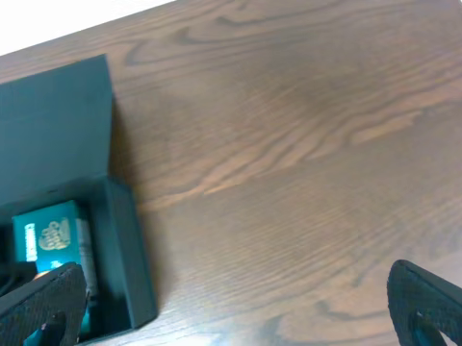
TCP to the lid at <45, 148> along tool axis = 13 inches.
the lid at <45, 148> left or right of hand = Left.
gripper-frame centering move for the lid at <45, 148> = Left: 10 inches / down: 3 inches.
